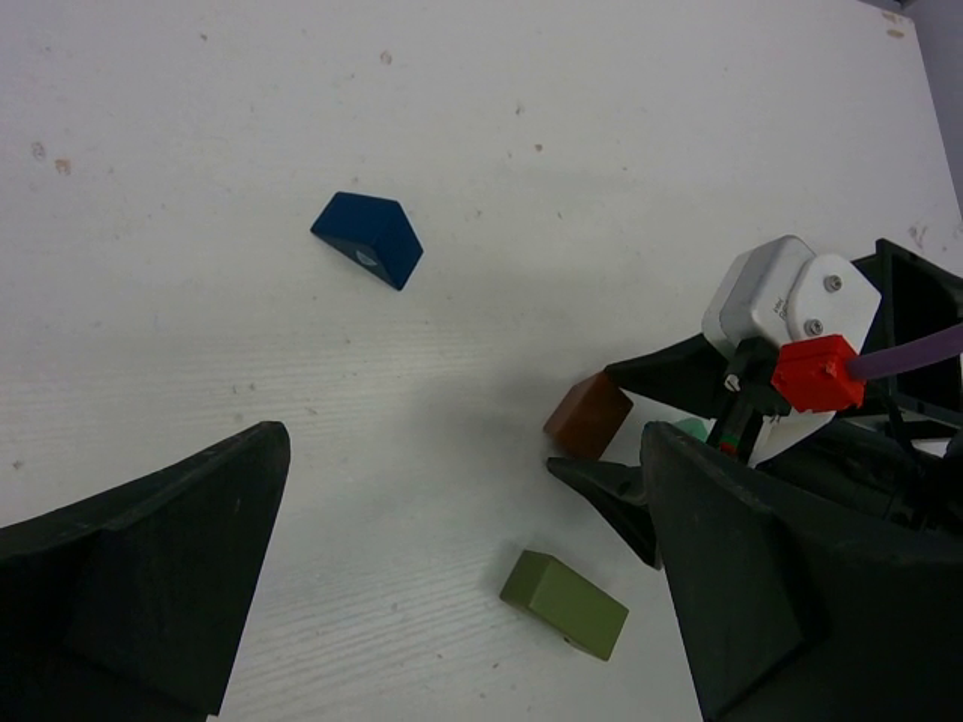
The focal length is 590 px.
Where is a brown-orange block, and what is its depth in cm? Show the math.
Position in the image: (590, 414)
Endpoints: (564, 451), (613, 384)
Apparent size = √((613 − 564)² + (451 − 384)²) = 83 px
Physical size ≈ 4.9 cm
Distance from the camera = focal length × physical size ÷ apparent size = 590 × 4.9 ÷ 83 = 34.8 cm
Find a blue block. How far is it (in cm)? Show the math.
Position in the image: (366, 226)
Endpoints: (330, 201), (418, 259)
Apparent size = √((418 − 330)² + (259 − 201)²) = 105 px
Physical size ≈ 5.5 cm
Distance from the camera = focal length × physical size ÷ apparent size = 590 × 5.5 ÷ 105 = 30.9 cm
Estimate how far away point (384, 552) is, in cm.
29.4
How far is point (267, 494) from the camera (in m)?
0.137
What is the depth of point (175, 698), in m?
0.097
